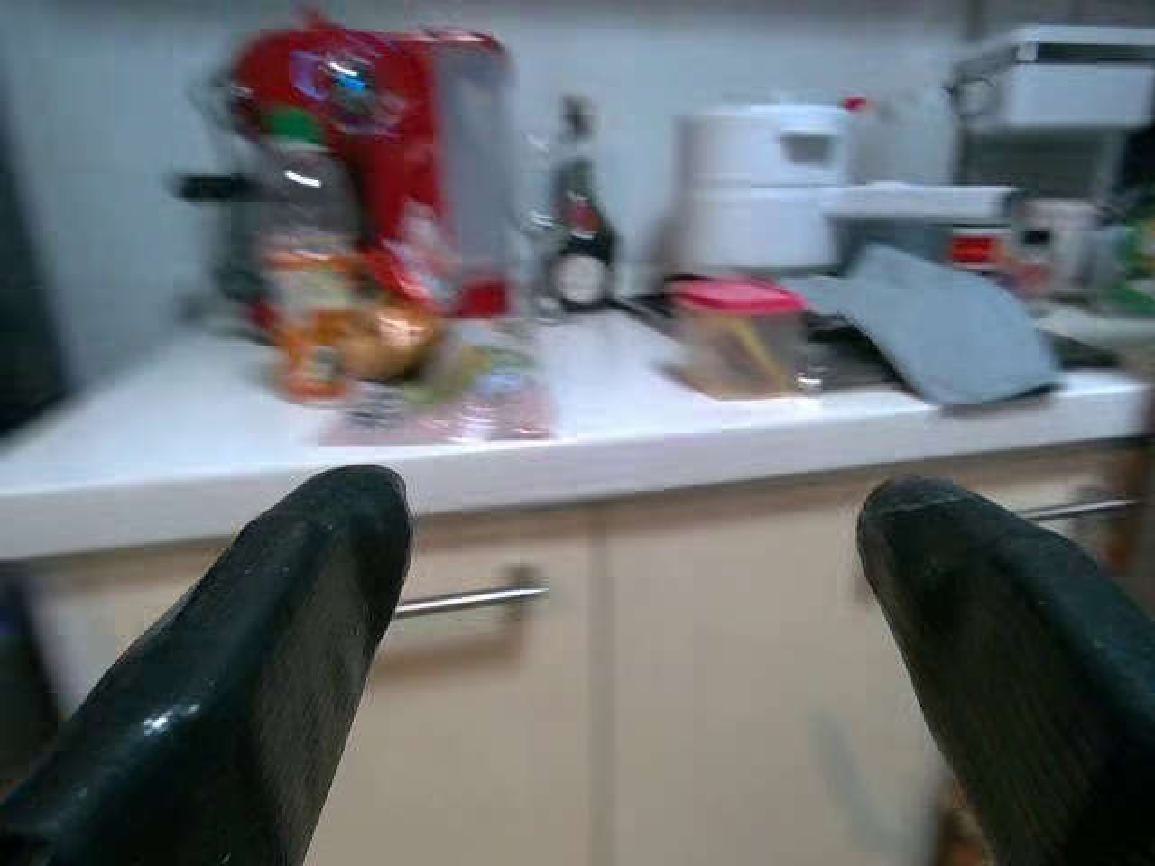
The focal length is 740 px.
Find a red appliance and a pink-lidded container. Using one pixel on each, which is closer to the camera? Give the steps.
Red appliance: pixel (410, 107), depth ≈ 69.1 cm
Pink-lidded container: pixel (740, 325), depth ≈ 49.5 cm
Comparison: 49.5 < 69.1
Closer to the camera: pink-lidded container
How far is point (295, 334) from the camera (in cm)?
49.7
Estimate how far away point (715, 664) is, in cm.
53.6
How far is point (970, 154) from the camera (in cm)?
107.0
